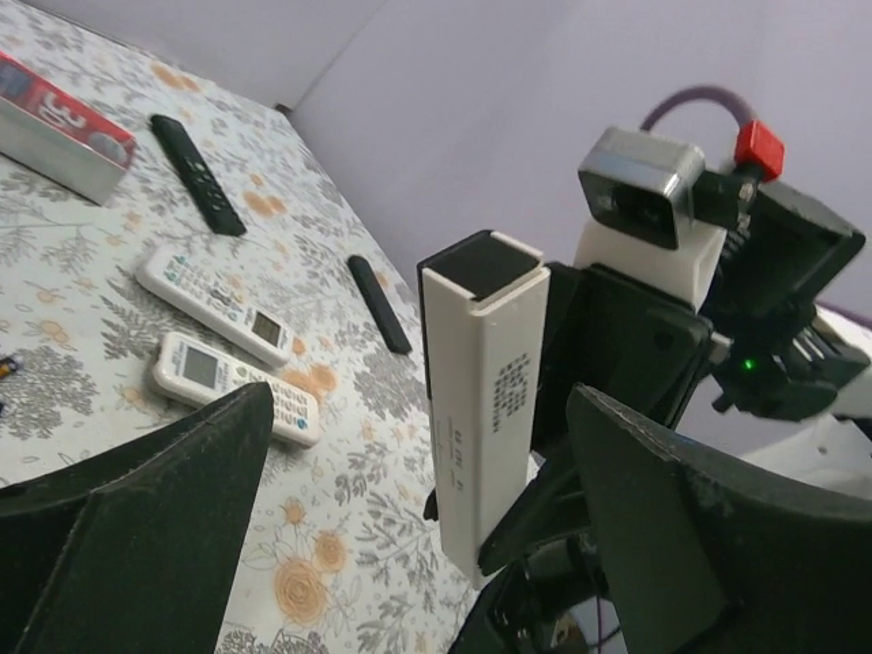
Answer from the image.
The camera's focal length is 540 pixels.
tool tip to the remote control at (x=198, y=292) along axis (cm) = 20
gripper lateral delta to the remote control at (x=198, y=292) (cm; use signs: + is left) = 17
